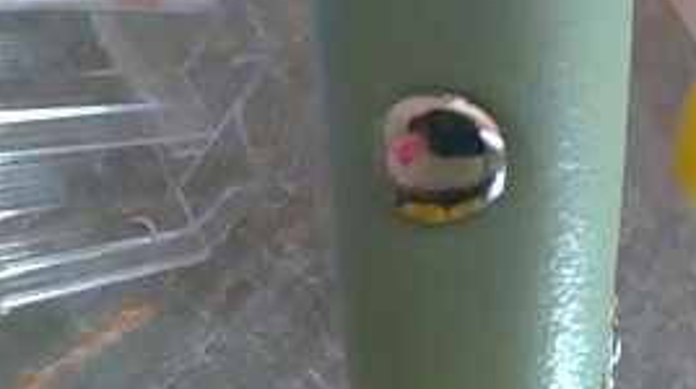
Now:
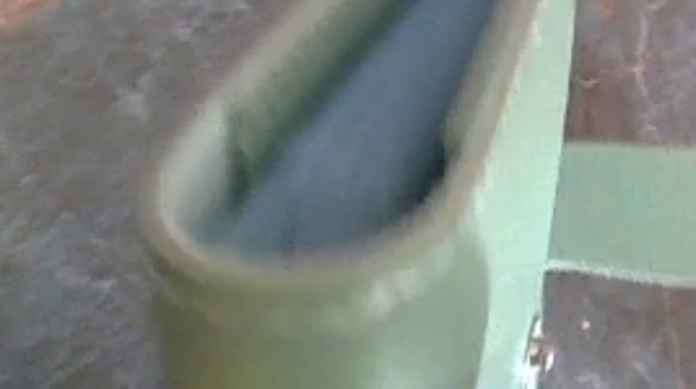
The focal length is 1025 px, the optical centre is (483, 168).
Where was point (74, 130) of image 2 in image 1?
out of view
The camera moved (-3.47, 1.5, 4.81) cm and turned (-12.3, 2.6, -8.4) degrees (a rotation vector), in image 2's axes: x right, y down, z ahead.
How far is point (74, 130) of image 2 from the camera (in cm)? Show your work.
Same point in image 1: out of view, so can't triangulate
Depth: about 17.2 cm
